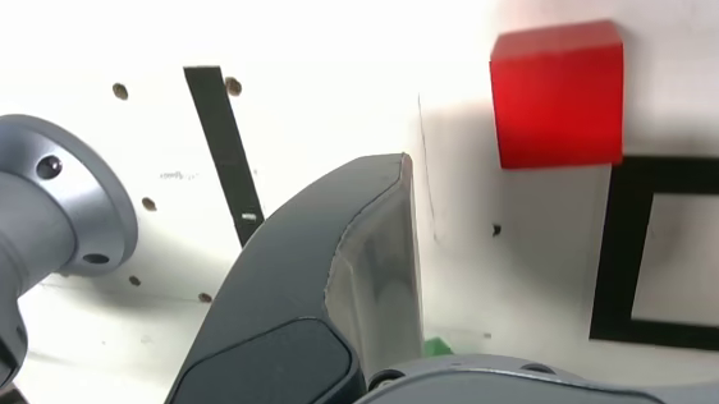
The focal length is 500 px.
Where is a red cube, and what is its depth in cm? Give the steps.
Pixel: (555, 76)
Edge pixels: (493, 99), (622, 91)
Apparent size = √((622 - 493)² + (99 - 91)²) = 129 px
Physical size ≈ 3.9 cm
Distance from the camera = focal length · physical size / apparent size = 500 · 3.9 / 129 = 15.1 cm
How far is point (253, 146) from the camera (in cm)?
24.5
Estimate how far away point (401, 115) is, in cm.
21.8
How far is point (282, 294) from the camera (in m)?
0.08
